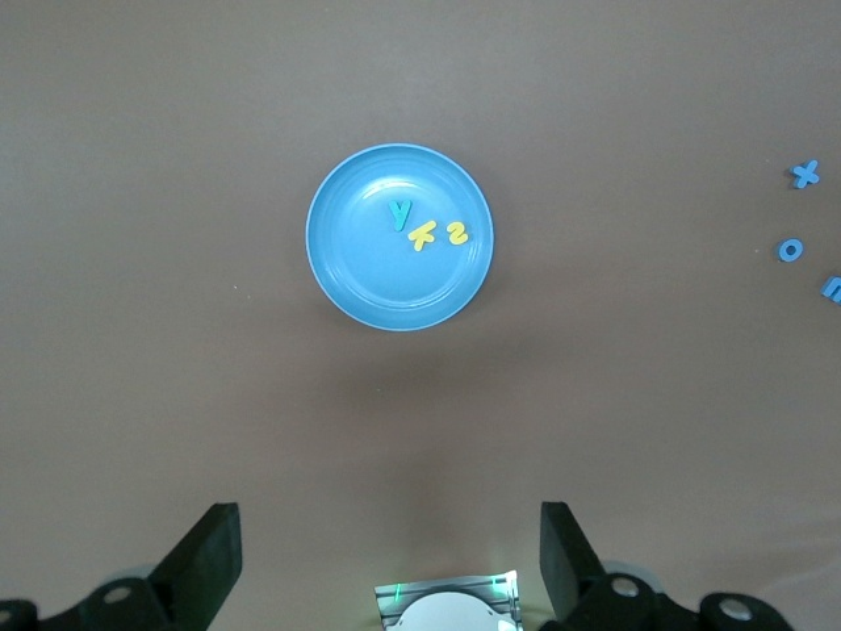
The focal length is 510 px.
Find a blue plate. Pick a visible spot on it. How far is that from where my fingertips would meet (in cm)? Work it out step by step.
Where the fingertips would meet: at (392, 513), depth ≈ 16.4 cm
Blue plate: at (398, 222), depth ≈ 54.5 cm
Forward = object depth - fingertip depth = 54.5 - 16.4 = 38.1 cm
Right of the fingertips ≈ -1.7 cm
Down from the fingertips ≈ -16.7 cm
Straight-line distance = √(forward² + right² + down²) = √(38.1² + (-1.7)² + (-16.7)²) = 41.6 cm
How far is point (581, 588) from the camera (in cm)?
11.3
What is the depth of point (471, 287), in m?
0.555
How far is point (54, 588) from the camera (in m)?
0.692
